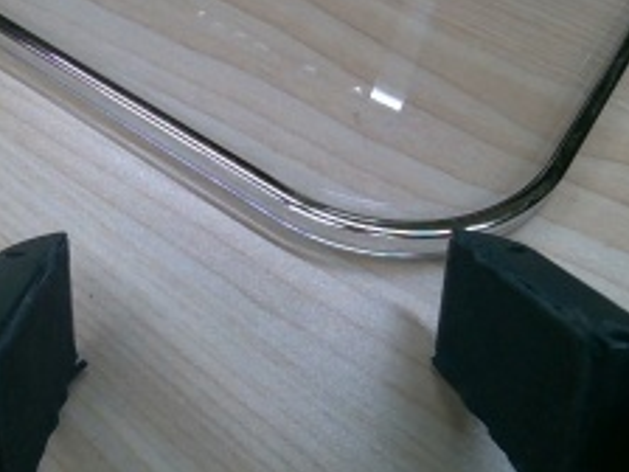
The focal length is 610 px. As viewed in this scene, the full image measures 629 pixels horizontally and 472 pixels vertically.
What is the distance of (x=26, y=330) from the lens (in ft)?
0.218

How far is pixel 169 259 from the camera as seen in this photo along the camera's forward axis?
0.118m

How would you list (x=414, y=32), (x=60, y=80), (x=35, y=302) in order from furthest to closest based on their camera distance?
(x=414, y=32), (x=60, y=80), (x=35, y=302)

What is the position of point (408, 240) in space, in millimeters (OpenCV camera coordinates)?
(18, 1, 126)

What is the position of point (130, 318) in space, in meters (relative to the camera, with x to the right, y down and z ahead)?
(-0.034, 0.016, 0.111)

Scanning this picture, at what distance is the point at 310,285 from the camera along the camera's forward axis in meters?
0.120

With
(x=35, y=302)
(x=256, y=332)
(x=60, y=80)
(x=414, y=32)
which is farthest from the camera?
(x=414, y=32)

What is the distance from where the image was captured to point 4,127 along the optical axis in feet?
0.414

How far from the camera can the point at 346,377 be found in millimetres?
112

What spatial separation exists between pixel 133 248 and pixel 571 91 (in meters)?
0.107

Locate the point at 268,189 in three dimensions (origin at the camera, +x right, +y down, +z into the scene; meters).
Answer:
(-0.010, -0.010, 0.126)

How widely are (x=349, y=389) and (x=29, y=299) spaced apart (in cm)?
6.2

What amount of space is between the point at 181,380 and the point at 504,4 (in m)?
0.125

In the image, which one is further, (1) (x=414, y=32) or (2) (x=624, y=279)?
(1) (x=414, y=32)

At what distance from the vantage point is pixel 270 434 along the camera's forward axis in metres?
0.105

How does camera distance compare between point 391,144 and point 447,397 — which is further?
point 391,144

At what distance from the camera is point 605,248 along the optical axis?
0.133m

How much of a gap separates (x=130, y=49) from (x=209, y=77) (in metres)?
0.021

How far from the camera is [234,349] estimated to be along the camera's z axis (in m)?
0.111

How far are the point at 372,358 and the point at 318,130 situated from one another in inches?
2.03

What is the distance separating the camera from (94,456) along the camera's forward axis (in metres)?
0.098
